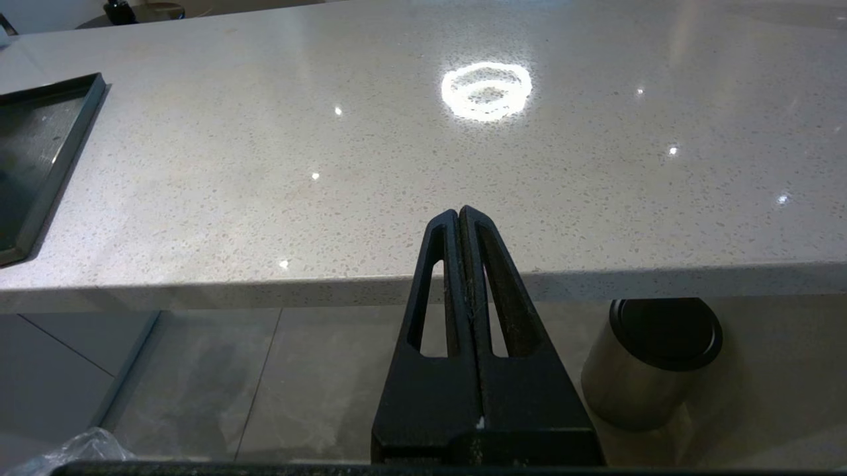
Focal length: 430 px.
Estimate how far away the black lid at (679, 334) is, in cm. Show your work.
Real span: about 19.7 cm
Opposite edges: (615, 336), (721, 333)
Span in pixels = sqrt((721 - 615)^2 + (336 - 333)^2) = 106 px
Distance = focal length * real span / span in pixels = 430 * 19.7 / 106 = 79.9 cm
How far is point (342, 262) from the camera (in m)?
0.326
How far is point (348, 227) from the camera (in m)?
0.353
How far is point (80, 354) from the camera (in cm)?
100.4
